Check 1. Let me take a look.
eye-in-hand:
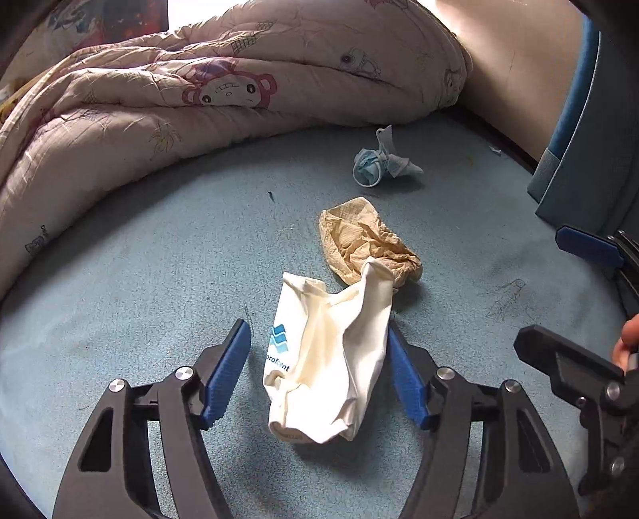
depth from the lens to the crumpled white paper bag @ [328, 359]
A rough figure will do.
3 inches.
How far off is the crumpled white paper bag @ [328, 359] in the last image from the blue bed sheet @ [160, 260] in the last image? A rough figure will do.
6 inches.
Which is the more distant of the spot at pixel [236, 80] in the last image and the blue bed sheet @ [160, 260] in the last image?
The spot at pixel [236, 80] in the last image.
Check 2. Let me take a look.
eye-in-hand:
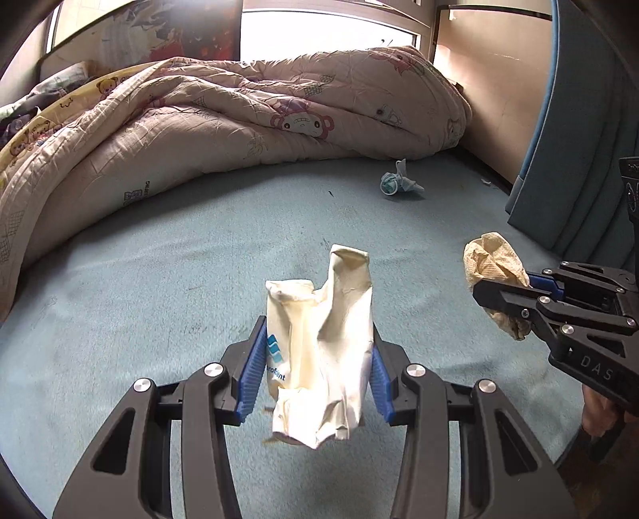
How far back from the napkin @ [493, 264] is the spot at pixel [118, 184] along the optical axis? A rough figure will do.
5 inches.
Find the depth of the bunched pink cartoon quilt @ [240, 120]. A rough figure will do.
13 inches.
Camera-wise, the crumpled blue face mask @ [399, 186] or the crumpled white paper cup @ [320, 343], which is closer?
The crumpled white paper cup.
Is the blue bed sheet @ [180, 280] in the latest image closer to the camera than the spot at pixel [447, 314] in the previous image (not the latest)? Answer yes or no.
No.
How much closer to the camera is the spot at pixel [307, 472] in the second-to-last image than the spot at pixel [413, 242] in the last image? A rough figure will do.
7 inches.
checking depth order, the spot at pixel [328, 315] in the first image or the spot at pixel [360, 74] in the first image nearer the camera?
The spot at pixel [328, 315] in the first image.
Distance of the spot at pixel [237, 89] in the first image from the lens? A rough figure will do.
8 inches.
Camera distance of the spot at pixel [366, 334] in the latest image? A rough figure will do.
4 inches.
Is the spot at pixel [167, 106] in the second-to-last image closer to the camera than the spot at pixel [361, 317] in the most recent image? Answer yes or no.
No.
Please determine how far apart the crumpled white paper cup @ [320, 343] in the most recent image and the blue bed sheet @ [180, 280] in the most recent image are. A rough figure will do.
7 inches.
